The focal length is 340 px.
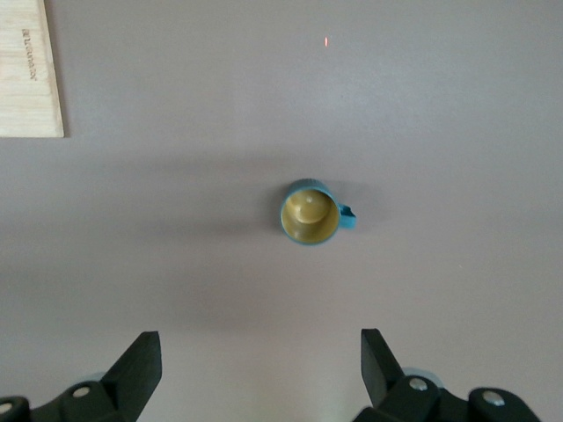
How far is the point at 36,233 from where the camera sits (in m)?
0.59

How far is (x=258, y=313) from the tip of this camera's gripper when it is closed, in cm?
45.8

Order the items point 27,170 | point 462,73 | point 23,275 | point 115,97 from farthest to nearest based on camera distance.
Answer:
1. point 23,275
2. point 27,170
3. point 115,97
4. point 462,73

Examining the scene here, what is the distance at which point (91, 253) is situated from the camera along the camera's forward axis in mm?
595

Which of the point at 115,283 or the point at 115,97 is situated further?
the point at 115,283

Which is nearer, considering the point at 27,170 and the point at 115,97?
the point at 115,97

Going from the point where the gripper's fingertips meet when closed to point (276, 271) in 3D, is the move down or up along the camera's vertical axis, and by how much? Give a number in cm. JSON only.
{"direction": "down", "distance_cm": 4.1}

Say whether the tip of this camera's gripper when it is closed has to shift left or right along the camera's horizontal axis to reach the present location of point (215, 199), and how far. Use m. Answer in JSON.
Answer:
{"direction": "left", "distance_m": 0.101}

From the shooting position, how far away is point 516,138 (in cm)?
50.7

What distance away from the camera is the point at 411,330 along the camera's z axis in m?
0.59

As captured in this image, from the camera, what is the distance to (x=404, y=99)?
1.652ft

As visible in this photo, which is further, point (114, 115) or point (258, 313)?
point (258, 313)

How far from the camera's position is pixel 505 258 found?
554 mm

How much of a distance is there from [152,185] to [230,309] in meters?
0.25

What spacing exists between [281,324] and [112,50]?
523mm

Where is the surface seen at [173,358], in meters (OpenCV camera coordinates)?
(-0.207, 0.275, 0.637)

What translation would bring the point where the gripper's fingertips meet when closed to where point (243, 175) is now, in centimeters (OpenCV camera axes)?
(-5.4, -11.9, 38.2)

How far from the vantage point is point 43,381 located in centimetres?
66.7

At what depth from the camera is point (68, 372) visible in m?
0.66

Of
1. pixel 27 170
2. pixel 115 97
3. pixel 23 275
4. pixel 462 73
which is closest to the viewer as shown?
pixel 462 73

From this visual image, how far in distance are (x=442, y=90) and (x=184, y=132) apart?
0.40 m

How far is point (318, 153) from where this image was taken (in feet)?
1.74

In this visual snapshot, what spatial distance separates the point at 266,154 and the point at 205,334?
0.35 meters

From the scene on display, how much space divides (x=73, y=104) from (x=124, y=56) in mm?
114

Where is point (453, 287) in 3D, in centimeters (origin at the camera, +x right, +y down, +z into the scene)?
(28.7, 12.8, 57.2)

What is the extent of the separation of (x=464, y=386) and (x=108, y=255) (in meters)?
0.68

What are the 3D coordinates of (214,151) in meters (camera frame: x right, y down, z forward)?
(-0.110, -0.096, 0.539)
